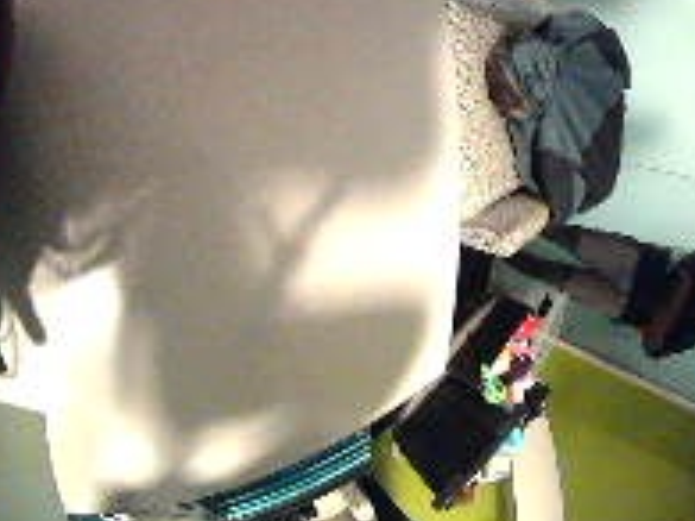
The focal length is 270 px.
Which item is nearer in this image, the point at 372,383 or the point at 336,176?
the point at 336,176

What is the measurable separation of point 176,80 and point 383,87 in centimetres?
11.3

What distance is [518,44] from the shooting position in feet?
1.776

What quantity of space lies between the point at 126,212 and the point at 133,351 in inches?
2.88

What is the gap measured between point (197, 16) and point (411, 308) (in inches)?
9.21

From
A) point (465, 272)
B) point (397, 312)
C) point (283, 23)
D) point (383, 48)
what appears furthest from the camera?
point (465, 272)

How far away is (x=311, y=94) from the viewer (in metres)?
0.120

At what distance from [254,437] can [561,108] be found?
3.812 feet

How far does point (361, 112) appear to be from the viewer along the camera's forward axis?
0.138 metres

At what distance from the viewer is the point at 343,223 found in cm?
15.5

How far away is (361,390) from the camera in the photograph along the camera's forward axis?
21.9 centimetres

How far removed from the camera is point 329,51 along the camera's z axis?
11.5cm

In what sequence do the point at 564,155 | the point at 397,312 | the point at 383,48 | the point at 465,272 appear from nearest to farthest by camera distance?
the point at 383,48 < the point at 397,312 < the point at 564,155 < the point at 465,272

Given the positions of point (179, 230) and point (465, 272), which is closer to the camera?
point (179, 230)

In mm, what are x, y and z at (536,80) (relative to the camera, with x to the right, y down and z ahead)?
(563, -500, 568)

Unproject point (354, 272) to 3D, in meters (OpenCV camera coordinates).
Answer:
(0.005, 0.008, 0.172)

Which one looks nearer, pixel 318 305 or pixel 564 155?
pixel 318 305

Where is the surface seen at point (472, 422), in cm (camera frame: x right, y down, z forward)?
(40.0, 52.8, 75.3)

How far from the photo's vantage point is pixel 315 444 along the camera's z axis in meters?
0.214

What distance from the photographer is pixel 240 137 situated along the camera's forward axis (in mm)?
110

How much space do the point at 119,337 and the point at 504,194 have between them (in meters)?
1.032

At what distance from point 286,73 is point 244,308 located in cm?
12.4

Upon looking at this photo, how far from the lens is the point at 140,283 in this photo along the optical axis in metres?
0.106
